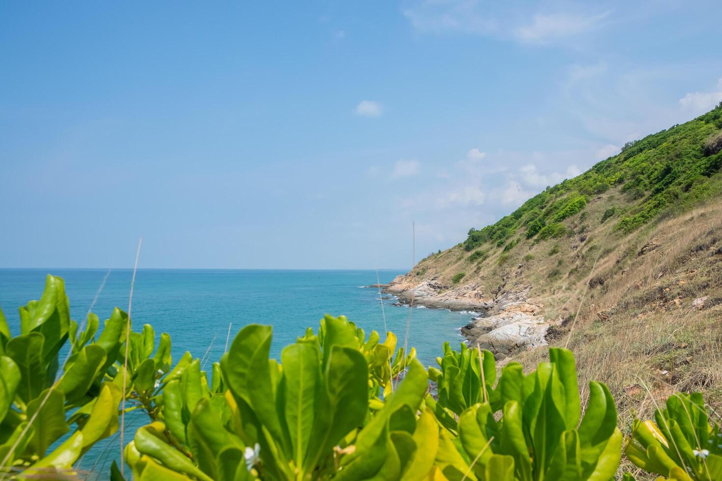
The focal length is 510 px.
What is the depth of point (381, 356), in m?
0.69
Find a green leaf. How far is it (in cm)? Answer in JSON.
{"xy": [301, 394], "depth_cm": 51.5}
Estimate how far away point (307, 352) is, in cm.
51.3
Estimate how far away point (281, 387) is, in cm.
51.8
